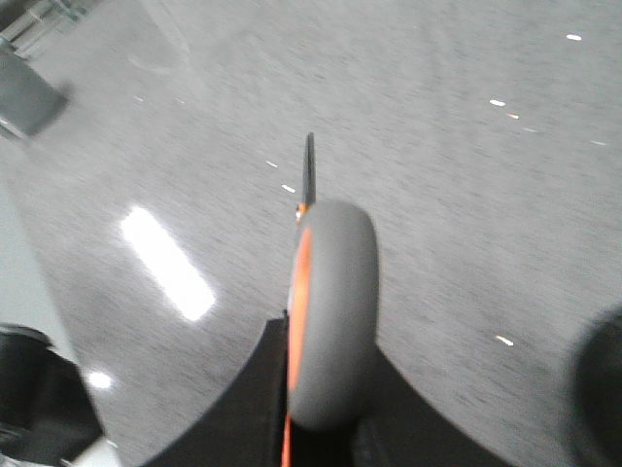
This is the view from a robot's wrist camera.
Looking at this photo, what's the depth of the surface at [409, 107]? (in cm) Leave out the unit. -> 47.9
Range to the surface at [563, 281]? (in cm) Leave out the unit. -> 33.5
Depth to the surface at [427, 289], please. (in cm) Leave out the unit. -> 36.7
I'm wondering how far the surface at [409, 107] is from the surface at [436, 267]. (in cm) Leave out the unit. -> 18.3
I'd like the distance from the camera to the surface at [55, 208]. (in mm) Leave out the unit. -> 597
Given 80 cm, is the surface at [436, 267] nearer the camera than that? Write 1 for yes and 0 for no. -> 1
